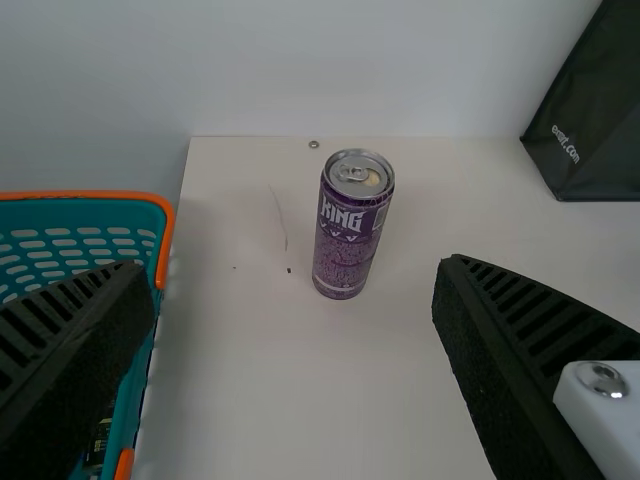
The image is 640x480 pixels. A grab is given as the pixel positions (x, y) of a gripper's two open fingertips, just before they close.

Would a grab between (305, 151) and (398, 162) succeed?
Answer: No

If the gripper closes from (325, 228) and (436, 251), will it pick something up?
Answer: No

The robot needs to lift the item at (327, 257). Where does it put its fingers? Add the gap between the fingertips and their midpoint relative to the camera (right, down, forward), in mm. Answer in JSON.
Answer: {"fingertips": [[307, 191], [400, 209]], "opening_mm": 77, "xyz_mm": [27, -27, 315]}

